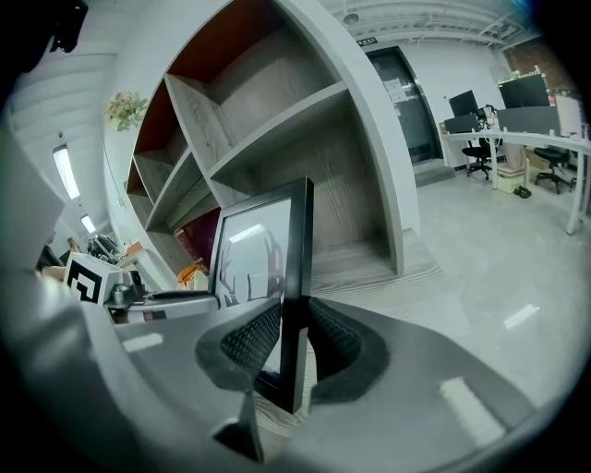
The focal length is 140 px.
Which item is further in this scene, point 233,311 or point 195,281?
point 195,281

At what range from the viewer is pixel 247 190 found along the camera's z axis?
29.6 cm

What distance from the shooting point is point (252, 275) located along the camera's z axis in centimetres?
13.1

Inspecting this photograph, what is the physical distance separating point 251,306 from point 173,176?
33.6cm

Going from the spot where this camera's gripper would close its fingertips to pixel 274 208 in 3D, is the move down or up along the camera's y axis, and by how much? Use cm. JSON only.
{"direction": "up", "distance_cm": 7.5}

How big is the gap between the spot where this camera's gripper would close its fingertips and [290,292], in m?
0.005

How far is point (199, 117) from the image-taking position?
0.199 metres

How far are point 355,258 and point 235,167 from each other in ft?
0.999

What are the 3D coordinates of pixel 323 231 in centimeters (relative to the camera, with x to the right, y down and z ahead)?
(7.2, -0.1, 34.4)

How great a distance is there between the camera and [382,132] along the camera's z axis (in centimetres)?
21.1

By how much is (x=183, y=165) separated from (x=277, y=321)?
1.071ft

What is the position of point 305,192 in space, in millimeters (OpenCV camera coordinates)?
(9, -33, 115)

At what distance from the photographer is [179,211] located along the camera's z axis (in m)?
0.480

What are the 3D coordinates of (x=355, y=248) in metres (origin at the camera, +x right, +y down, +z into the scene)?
(0.141, 0.038, 0.311)

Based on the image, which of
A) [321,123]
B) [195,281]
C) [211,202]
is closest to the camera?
[321,123]

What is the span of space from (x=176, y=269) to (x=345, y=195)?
0.820 metres

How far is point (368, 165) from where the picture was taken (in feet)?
0.683

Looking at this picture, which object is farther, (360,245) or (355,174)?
(360,245)

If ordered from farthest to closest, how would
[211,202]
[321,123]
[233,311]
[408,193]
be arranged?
1. [211,202]
2. [408,193]
3. [321,123]
4. [233,311]

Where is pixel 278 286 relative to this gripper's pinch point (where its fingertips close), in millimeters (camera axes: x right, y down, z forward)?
(-7, -5, 10)

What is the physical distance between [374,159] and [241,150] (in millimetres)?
178

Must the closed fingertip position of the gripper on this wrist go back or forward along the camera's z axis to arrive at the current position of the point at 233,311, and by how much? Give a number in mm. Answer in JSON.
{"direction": "back", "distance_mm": 30}

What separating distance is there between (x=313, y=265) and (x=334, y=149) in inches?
10.26

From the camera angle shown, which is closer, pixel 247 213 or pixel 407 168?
pixel 247 213

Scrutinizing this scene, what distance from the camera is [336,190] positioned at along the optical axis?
288 millimetres

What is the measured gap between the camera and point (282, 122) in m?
0.144

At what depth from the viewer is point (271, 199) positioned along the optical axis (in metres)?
0.129
